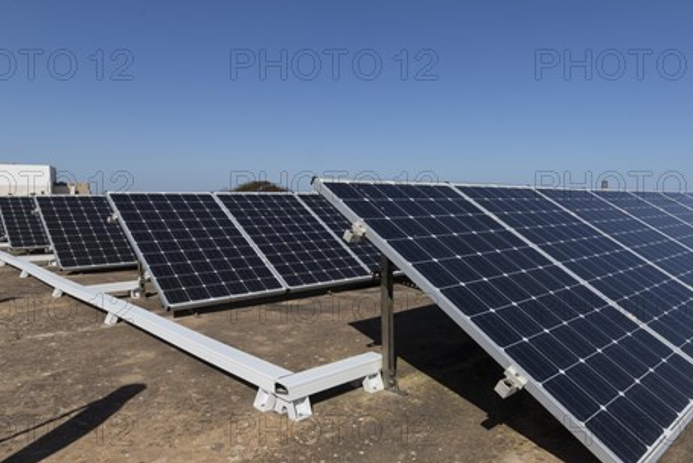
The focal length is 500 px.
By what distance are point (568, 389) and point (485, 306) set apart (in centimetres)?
143

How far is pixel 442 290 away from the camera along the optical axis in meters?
6.43

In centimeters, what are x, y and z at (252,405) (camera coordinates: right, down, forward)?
(-149, 278, 804)

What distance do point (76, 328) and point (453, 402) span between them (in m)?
9.68

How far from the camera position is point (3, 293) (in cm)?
1793

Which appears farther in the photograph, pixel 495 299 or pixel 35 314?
pixel 35 314

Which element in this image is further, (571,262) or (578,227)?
(578,227)

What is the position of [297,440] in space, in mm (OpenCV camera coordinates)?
(-654, 2870, 6862)

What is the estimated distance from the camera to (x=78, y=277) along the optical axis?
2038 cm

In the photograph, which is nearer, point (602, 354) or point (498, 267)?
point (602, 354)

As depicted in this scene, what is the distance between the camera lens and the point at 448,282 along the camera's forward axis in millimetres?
6690

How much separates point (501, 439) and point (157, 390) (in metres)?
5.72

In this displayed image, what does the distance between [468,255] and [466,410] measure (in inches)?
96.8

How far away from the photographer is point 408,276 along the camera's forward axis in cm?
663

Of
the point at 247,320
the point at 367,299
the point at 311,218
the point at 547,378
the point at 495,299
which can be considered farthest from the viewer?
the point at 311,218

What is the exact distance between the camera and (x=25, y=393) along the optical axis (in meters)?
8.78

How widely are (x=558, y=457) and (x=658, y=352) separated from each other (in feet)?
7.35

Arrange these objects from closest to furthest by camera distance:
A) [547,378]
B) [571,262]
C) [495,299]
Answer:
[547,378], [495,299], [571,262]

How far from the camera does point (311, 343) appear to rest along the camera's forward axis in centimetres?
1127

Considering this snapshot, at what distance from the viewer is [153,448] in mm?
6775

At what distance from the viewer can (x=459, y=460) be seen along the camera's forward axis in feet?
20.6

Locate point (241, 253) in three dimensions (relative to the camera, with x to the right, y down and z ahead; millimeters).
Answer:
(-3377, 721, 16348)

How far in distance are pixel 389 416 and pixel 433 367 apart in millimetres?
2356
